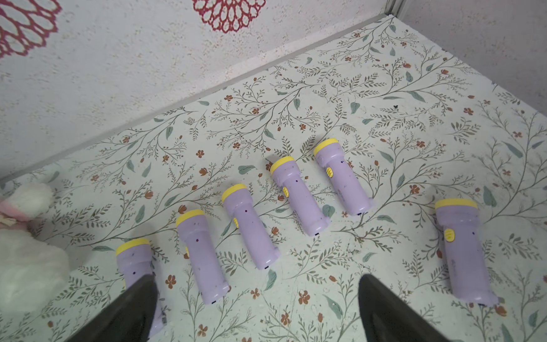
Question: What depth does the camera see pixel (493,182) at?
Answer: 0.359 meters

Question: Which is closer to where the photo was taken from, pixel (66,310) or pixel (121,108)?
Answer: Pixel (66,310)

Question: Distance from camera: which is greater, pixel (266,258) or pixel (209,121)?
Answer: Pixel (209,121)

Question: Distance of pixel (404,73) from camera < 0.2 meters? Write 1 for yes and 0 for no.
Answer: 0

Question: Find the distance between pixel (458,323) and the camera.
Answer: 0.285 meters

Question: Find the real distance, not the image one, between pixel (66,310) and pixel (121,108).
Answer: 0.358 meters

